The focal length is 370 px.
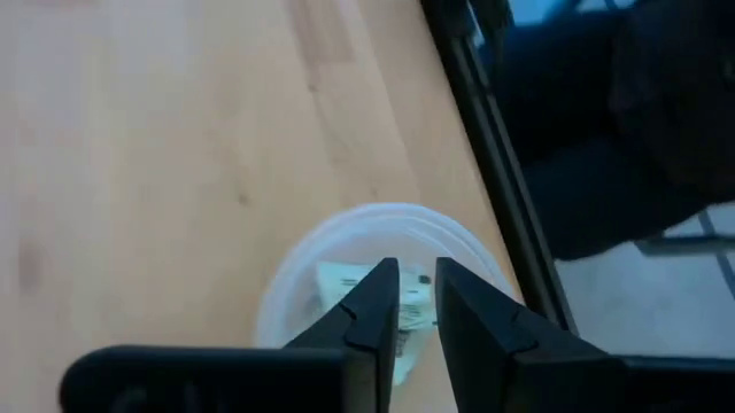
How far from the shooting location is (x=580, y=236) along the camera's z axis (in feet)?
2.030

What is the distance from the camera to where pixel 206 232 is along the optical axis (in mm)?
179

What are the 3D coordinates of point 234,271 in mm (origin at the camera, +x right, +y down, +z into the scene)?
(-65, 29, 179)

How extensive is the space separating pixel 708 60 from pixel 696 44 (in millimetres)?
27

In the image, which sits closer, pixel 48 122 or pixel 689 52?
pixel 48 122

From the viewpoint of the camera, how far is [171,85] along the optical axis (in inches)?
7.47

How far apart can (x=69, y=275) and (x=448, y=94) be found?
0.746 feet

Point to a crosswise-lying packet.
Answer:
(343, 279)

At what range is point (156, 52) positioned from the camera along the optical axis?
19.1 centimetres

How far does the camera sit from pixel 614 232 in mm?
607

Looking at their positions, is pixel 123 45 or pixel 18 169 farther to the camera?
pixel 123 45

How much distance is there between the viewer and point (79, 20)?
0.599 ft

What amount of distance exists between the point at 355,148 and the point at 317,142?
2.2 centimetres

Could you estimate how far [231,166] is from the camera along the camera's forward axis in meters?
0.190

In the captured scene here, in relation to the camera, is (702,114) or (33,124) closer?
(33,124)

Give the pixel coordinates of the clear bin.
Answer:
(379, 248)

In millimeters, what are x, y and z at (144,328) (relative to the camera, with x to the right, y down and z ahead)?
(-99, 52, 161)

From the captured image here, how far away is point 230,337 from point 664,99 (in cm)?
62.3

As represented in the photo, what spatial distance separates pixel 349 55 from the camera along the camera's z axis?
229 mm
